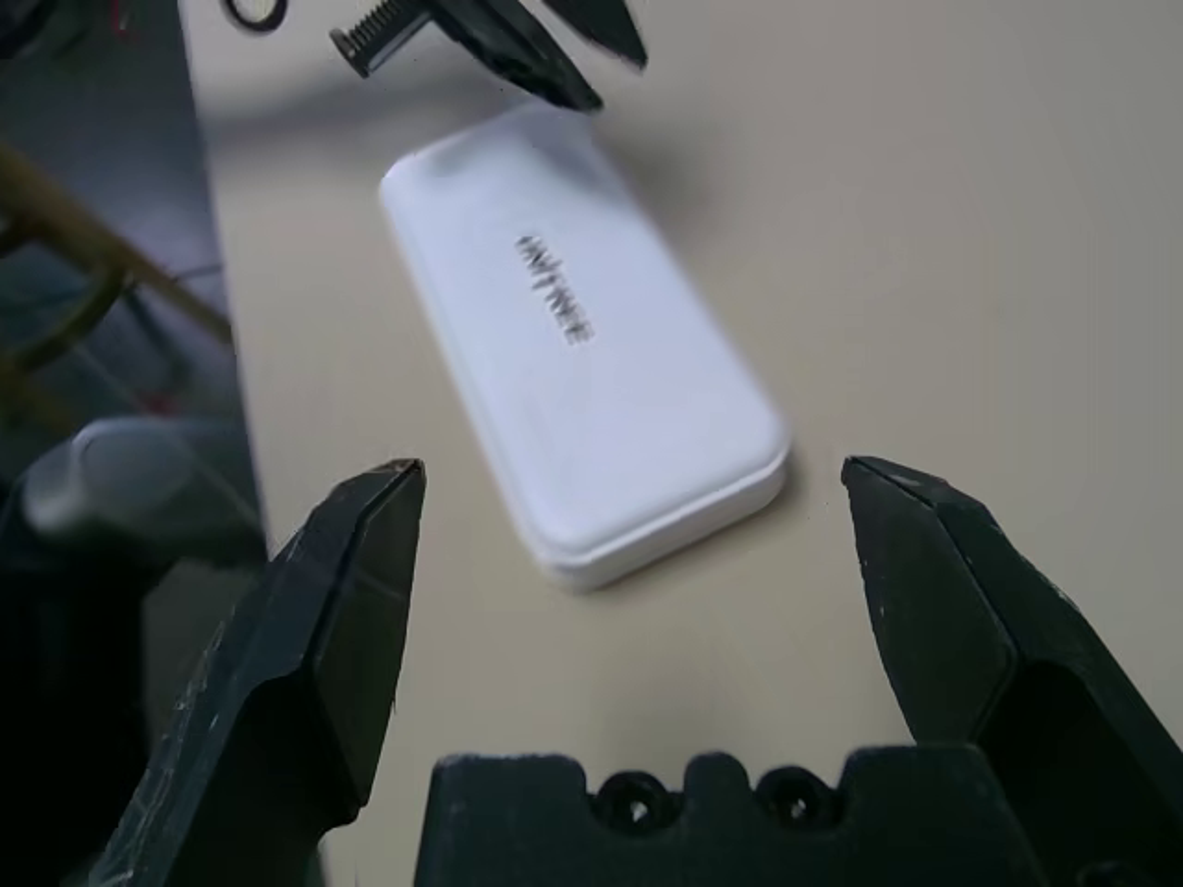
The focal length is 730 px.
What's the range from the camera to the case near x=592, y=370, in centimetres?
Roughly 26.0 centimetres from the viewpoint.

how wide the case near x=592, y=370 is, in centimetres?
About 9.3 centimetres.

